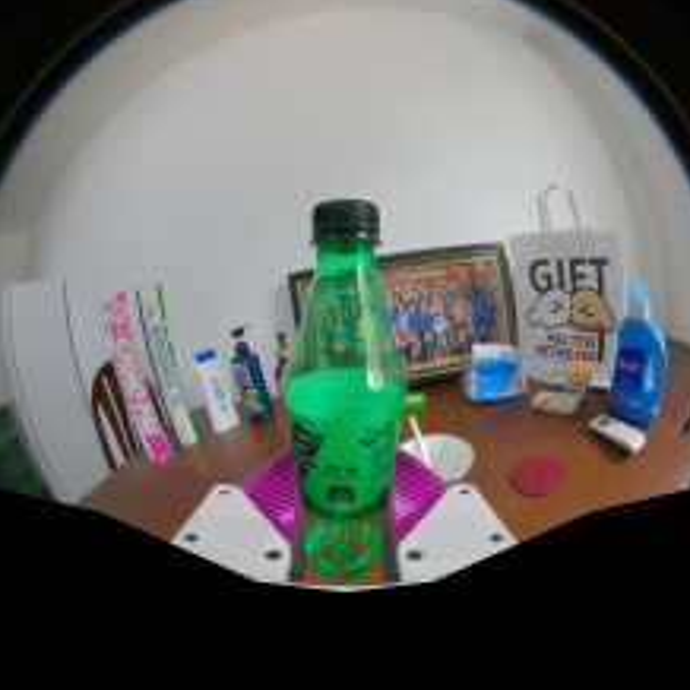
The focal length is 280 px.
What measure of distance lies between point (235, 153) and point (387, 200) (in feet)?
1.704

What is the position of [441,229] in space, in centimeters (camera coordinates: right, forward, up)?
(27.7, 71.2, 33.0)

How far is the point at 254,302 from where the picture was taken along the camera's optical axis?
776 mm

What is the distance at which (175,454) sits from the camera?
0.531 m

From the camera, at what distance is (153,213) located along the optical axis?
28.41 inches

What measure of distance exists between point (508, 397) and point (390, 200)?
0.598 meters

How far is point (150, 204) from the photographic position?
713 mm

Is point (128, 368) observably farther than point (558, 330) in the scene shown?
No

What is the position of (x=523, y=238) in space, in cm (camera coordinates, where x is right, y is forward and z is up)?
(41.6, 50.8, 24.5)

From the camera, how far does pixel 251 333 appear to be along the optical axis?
79.4cm

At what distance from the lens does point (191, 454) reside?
1.741 ft

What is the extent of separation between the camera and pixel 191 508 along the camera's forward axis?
1.125 ft

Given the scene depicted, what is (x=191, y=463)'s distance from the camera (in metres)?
0.487

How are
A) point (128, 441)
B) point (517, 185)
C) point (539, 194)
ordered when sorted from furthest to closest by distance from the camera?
1. point (128, 441)
2. point (517, 185)
3. point (539, 194)

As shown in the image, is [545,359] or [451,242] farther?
[451,242]

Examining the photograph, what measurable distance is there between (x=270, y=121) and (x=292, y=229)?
417mm

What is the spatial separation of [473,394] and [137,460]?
2.668 feet

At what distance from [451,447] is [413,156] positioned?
78.2 cm

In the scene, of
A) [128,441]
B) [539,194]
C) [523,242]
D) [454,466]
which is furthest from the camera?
[128,441]

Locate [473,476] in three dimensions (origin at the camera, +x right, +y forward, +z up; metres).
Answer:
(0.185, 0.336, -0.191)

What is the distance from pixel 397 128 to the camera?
64.7 cm

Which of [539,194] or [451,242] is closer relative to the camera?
[539,194]

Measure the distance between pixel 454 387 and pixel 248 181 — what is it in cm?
83.4
